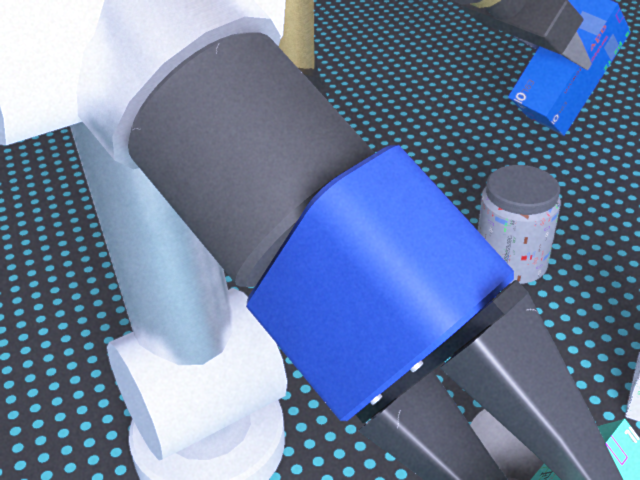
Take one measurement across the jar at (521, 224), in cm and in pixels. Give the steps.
True size ~ 8.3 cm
Opposite edges: (480, 216), (554, 231)
Size in the image = sqrt((554 - 480)**2 + (231 - 216)**2) = 76 px
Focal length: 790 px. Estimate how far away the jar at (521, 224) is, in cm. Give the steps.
Distance = focal length * true size / size in the image = 790 * 8.3 / 76 = 86.3 cm
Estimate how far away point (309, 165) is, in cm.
27.5
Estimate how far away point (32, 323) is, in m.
0.901
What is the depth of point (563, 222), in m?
1.022
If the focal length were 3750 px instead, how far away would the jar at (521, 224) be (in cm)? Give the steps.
Distance = focal length * true size / size in the image = 3750 * 8.3 / 76 = 409.5 cm
